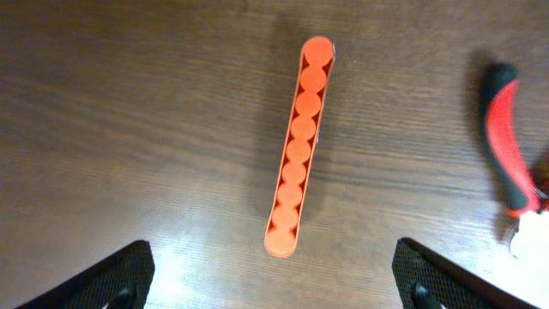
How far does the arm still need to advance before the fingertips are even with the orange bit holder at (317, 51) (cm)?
That'd be 7.4 centimeters.
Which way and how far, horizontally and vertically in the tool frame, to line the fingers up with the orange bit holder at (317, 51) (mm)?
In the end effector's frame, pointing the fingers straight at the orange bit holder at (317, 51) calls for a shift of 21 millimeters to the right and 58 millimeters up.
